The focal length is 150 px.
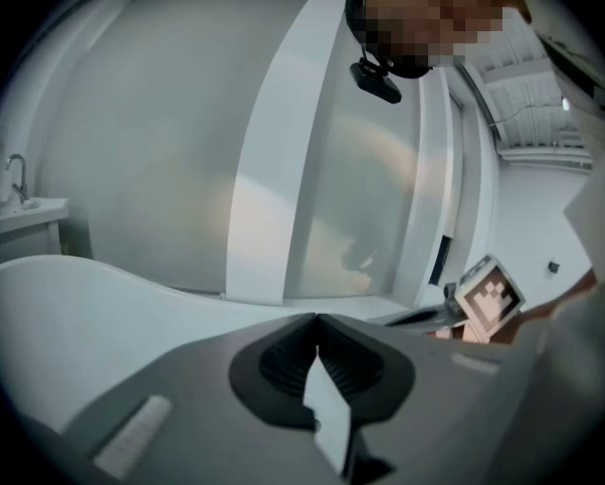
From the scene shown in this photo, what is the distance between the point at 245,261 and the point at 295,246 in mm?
268

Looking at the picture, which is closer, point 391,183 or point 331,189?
point 331,189

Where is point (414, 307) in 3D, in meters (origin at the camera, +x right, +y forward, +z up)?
(0.735, 0.811, -0.437)

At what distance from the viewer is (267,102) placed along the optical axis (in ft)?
1.210

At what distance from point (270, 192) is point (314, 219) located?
0.285 m

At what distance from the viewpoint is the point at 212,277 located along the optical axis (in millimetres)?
602

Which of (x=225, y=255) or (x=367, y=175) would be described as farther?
(x=367, y=175)

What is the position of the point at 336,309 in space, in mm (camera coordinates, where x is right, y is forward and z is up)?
(171, 735, -348)

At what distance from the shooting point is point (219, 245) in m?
0.583

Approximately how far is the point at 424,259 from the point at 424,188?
463mm

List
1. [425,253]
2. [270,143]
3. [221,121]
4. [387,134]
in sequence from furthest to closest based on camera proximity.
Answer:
[425,253] → [387,134] → [221,121] → [270,143]

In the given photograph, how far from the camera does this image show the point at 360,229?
774 mm

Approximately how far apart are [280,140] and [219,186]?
0.972 ft

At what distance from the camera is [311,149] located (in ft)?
1.974

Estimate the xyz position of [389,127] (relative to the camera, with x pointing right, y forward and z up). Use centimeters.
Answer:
(50.3, 67.6, 68.1)

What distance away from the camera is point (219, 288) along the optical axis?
0.620 m

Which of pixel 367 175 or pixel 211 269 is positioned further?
pixel 367 175

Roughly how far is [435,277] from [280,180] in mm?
1843

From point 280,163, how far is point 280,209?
14.5cm

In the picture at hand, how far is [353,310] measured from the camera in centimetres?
75.1

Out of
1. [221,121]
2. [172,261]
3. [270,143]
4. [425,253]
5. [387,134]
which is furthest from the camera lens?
[425,253]

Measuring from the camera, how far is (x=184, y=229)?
1.727 feet

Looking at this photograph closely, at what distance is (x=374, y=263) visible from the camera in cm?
86.2
